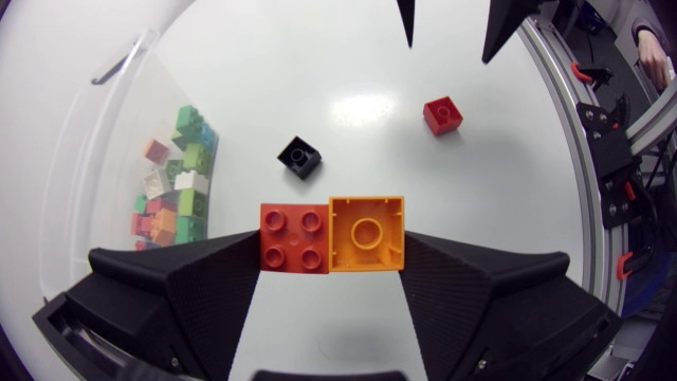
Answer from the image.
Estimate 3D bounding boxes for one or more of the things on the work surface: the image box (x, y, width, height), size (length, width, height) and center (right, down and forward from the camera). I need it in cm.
black toy brick: [277, 137, 45, 43]; [3.6, 3.2, 2.5]; [-3.8, -3.2, 24.4] cm

